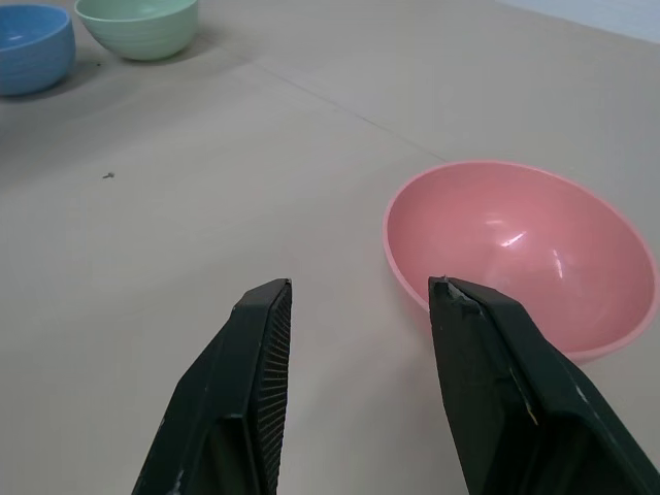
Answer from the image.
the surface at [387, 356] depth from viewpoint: 222 millimetres.
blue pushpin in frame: No.
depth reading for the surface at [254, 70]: 459 millimetres.
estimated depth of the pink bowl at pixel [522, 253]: 253 millimetres.
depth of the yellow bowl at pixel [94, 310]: Not in frame.
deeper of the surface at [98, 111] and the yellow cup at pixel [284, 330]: Not in the image.
